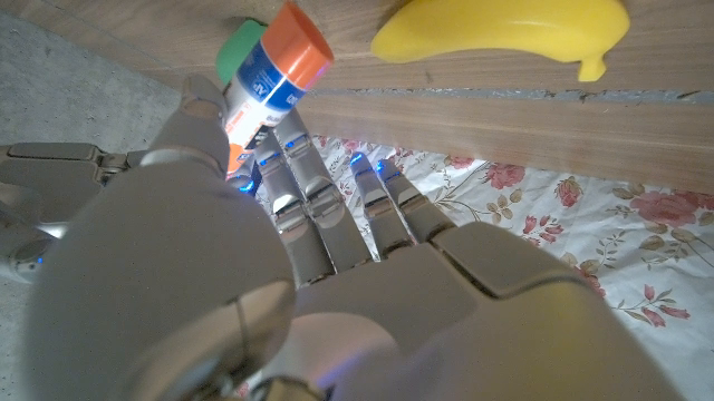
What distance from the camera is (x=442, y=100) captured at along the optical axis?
311mm

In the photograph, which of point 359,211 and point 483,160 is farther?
point 359,211

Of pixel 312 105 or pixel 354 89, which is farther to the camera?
pixel 312 105

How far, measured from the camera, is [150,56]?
0.486m

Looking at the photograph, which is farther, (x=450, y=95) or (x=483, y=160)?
(x=483, y=160)

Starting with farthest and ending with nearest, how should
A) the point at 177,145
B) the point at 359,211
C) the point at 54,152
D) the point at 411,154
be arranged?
the point at 359,211, the point at 411,154, the point at 54,152, the point at 177,145

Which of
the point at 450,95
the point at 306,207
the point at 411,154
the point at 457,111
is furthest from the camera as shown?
the point at 411,154

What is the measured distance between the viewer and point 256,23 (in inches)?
10.25

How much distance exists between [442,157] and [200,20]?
1.523ft

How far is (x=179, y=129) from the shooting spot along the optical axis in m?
0.083

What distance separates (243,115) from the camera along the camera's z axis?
0.366ft

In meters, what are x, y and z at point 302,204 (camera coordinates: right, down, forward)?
(-0.024, -0.001, 0.123)

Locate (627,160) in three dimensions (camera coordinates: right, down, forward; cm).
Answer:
(35.3, -5.3, 31.9)

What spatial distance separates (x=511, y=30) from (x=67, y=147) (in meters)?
0.328

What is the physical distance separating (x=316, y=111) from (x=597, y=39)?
1.447 feet

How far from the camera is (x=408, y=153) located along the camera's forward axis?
23.12 inches

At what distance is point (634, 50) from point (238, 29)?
0.334 m

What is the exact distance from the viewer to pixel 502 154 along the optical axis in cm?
42.9

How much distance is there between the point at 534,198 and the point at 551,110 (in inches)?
9.07

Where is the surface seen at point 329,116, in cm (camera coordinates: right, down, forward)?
(-4.5, -17.2, 51.8)

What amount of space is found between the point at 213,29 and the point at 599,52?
37.4 centimetres

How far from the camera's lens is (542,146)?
1.160 feet

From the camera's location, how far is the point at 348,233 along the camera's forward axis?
0.109 metres
